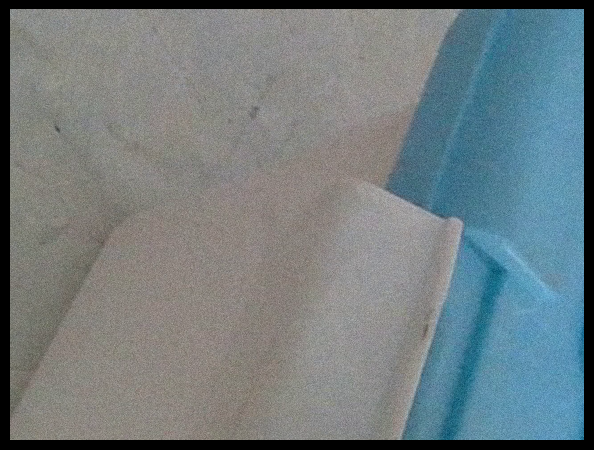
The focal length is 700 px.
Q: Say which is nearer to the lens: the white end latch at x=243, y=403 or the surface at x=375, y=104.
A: That would be the white end latch at x=243, y=403.
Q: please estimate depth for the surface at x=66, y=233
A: Around 24.7 centimeters.
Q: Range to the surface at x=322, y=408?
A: Depth: 8.9 centimeters.
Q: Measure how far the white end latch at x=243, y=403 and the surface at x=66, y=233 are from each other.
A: About 17.9 centimeters apart.
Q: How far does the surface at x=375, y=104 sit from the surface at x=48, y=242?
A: The distance is about 19.3 centimeters.
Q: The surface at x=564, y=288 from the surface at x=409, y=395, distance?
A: It comes to 4.4 centimeters.
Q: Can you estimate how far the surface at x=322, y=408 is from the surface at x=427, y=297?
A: 2.3 centimeters or so.
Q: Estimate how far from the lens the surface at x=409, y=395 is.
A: It's 9.5 centimeters away.
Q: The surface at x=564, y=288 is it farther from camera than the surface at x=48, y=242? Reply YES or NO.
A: NO
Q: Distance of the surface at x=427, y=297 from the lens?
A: About 10.0 centimeters.
